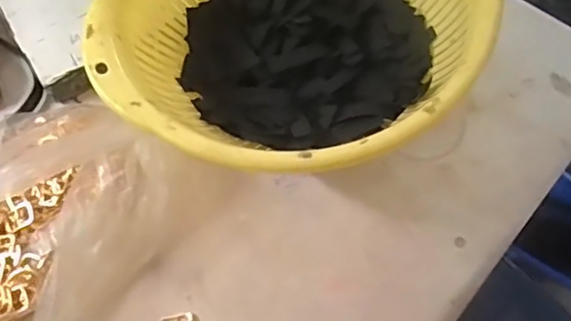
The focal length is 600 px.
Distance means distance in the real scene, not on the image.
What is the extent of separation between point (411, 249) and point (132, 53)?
9.81 inches

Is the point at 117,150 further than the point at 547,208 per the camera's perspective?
No

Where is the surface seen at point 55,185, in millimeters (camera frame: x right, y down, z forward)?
(-177, 19, 481)

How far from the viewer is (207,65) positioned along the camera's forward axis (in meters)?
0.481

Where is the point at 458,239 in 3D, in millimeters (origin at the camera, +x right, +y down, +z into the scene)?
(131, 59, 444)

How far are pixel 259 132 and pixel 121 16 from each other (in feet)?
0.424

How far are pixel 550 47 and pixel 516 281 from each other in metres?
0.212

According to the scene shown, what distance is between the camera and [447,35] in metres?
0.451

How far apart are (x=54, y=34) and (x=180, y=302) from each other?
0.259 meters

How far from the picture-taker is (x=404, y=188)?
46.5 centimetres

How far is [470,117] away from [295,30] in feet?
0.518

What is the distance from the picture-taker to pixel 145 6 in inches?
18.42

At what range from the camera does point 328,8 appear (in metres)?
0.488

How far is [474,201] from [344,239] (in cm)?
10.5

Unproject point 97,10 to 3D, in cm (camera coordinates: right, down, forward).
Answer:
(-12.9, -10.5, 42.1)

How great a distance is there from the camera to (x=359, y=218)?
0.458m

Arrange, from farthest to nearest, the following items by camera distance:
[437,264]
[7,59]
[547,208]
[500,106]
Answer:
1. [547,208]
2. [7,59]
3. [500,106]
4. [437,264]

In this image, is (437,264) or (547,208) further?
(547,208)

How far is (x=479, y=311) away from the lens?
0.531 metres

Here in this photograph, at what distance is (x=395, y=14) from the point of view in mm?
489

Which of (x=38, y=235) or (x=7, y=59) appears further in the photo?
(x=7, y=59)

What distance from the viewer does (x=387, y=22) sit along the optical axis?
48.9 centimetres

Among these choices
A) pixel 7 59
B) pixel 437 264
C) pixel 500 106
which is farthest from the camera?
pixel 7 59
